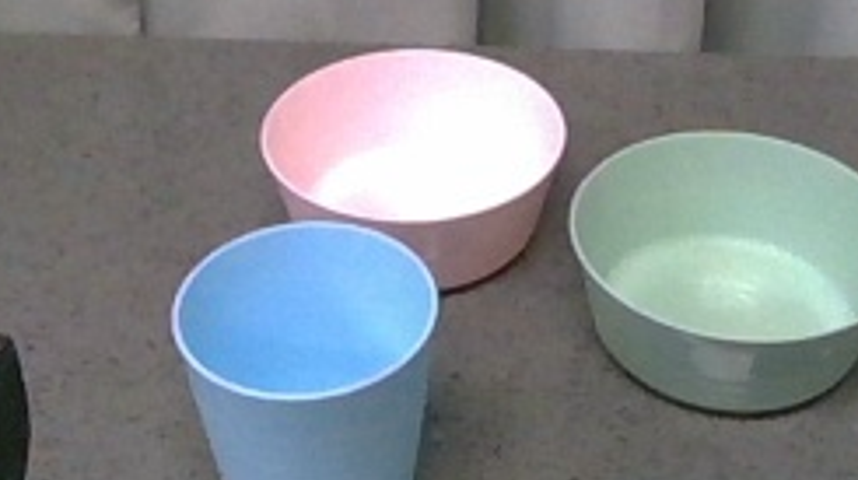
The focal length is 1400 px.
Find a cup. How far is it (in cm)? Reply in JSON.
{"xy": [302, 324], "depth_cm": 45.1}
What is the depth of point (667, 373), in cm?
47.5
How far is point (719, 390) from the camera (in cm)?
47.1
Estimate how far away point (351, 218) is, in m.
0.508
